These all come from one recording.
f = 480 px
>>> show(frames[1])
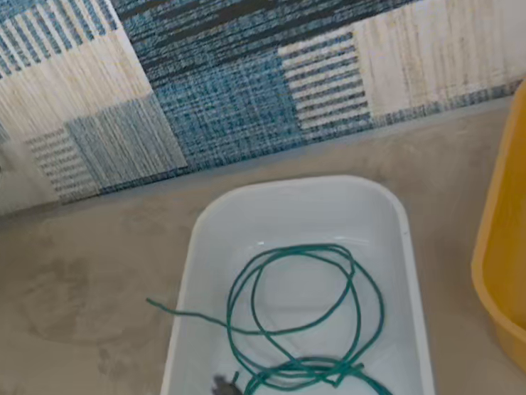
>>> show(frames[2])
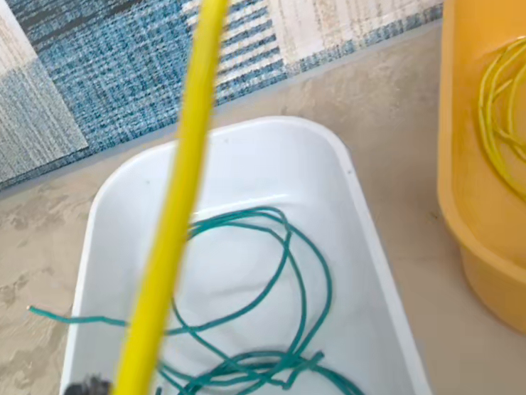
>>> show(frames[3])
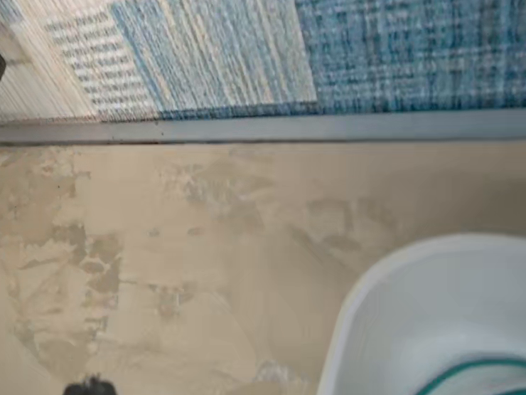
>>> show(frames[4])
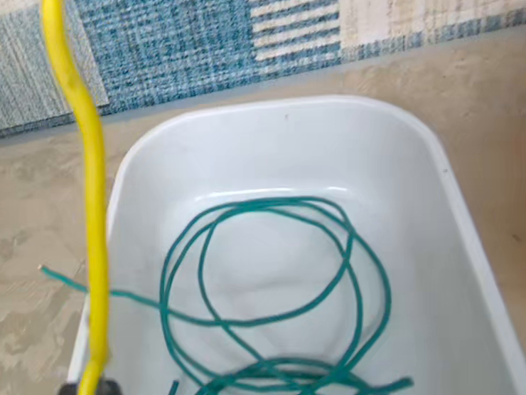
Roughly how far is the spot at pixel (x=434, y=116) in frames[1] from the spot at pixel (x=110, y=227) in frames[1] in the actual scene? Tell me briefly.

Roughly 363 millimetres in a straight line.

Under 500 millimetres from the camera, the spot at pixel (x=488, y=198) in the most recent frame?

Yes

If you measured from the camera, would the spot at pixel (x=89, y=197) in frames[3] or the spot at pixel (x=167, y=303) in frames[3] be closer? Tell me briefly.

Closer: the spot at pixel (x=167, y=303) in frames[3]

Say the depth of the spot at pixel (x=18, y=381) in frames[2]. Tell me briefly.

Approximately 325 millimetres.

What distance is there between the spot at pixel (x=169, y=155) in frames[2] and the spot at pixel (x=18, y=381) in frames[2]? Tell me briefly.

It's about 189 millimetres.

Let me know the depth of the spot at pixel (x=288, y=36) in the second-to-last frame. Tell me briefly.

The depth is 339 millimetres.

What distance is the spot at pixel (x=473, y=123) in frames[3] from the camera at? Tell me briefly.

That's 352 millimetres.

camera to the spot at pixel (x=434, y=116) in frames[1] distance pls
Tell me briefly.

About 575 millimetres.

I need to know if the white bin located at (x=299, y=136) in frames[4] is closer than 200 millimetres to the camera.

No

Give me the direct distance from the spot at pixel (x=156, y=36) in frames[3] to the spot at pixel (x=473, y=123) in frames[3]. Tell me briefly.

207 millimetres

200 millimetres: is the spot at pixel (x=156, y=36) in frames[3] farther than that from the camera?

Yes

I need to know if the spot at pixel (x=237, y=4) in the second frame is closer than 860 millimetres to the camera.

Yes

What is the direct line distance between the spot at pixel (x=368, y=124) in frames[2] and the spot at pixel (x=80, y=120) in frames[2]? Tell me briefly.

About 264 millimetres, straight-line.

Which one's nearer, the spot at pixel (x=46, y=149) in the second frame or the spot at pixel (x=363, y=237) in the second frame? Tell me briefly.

The nearer one is the spot at pixel (x=363, y=237) in the second frame.

